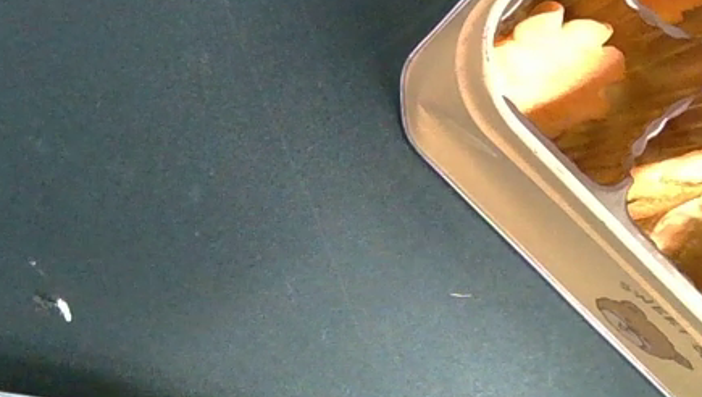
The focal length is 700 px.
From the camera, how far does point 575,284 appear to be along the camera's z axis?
0.19 meters

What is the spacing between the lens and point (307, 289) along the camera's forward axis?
7.41 inches

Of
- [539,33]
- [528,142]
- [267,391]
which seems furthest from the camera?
[267,391]

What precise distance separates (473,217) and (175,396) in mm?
94

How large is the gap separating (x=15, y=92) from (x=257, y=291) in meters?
0.08

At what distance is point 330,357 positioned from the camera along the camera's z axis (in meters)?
0.19

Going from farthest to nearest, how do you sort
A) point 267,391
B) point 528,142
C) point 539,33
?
point 267,391, point 539,33, point 528,142

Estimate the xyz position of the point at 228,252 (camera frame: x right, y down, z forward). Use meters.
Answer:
(-0.032, 0.014, 0.184)

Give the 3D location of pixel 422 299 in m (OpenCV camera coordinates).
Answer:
(0.019, 0.028, 0.195)

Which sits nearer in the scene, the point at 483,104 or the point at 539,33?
the point at 483,104

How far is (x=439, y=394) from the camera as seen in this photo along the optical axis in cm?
19.6

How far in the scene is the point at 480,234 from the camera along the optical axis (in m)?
0.20

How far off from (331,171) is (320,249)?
21 millimetres

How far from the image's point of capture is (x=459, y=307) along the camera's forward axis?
19.8 centimetres

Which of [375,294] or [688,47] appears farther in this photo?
[375,294]

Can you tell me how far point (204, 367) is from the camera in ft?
0.60

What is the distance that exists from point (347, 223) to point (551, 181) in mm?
62

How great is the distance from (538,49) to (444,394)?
0.10 metres

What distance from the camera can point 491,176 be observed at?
0.552 ft

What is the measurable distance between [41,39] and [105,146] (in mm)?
31

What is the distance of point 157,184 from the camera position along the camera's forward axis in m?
0.18

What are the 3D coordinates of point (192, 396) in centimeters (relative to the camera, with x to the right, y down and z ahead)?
(-4.1, 5.1, 18.1)
